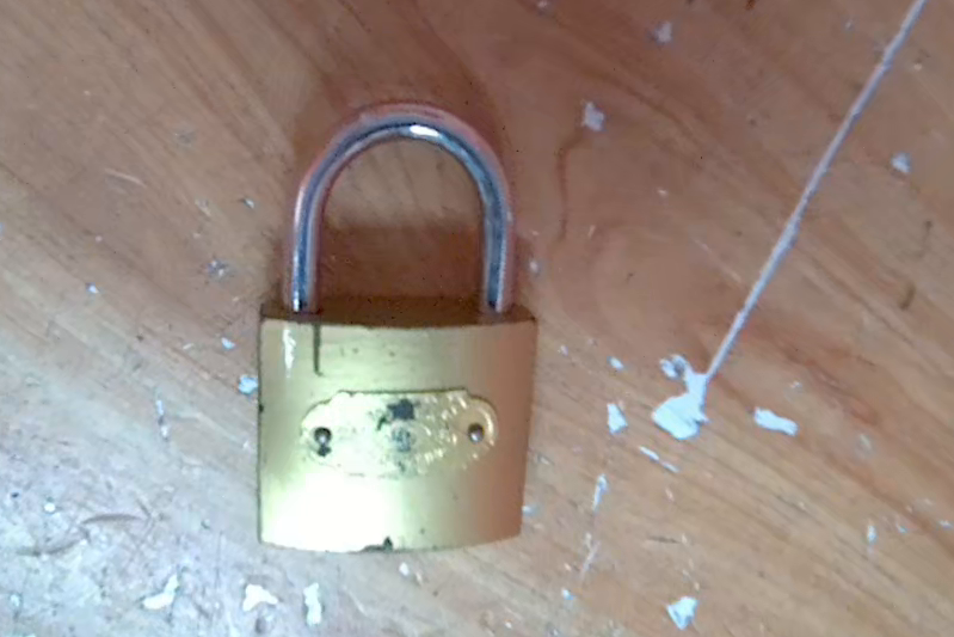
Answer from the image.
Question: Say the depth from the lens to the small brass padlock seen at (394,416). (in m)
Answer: 0.135 m

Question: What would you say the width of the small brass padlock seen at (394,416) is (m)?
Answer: 0.047 m

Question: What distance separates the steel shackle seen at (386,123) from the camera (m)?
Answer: 0.137 m

